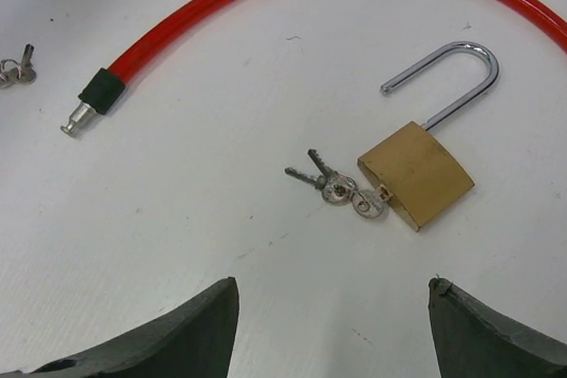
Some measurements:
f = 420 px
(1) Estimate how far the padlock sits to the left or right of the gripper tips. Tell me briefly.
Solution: I'd say 4.5cm right.
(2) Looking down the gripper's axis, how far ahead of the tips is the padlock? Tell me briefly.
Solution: Around 10.7cm to go.
